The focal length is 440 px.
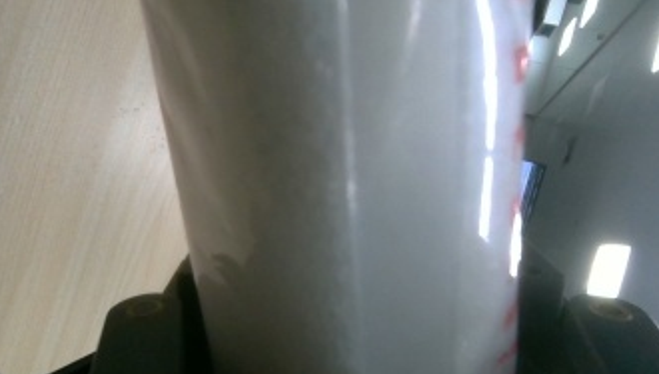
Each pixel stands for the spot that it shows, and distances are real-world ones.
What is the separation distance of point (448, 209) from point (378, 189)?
1.1cm

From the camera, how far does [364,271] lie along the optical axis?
0.06 metres

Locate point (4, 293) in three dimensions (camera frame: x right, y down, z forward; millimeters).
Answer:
(-137, 45, 174)

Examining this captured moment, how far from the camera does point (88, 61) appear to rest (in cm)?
18.7

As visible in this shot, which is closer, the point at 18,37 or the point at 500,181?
the point at 500,181

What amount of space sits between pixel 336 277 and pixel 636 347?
4.5 cm

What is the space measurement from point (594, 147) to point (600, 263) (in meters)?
0.81

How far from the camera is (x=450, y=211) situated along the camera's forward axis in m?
0.06

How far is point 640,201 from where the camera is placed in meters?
2.84

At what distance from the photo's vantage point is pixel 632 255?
283.8cm

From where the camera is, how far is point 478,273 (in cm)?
6.5

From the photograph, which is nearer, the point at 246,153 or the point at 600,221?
the point at 246,153

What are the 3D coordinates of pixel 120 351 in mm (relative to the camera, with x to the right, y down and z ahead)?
(-30, 24, 60)

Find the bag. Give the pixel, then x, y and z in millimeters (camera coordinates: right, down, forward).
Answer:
[346,205], at (2, 2, 58)

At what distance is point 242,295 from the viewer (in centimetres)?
6.5

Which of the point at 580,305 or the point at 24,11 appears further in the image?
the point at 24,11

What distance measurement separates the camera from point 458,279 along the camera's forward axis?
2.51 inches

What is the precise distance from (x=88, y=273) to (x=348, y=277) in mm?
209
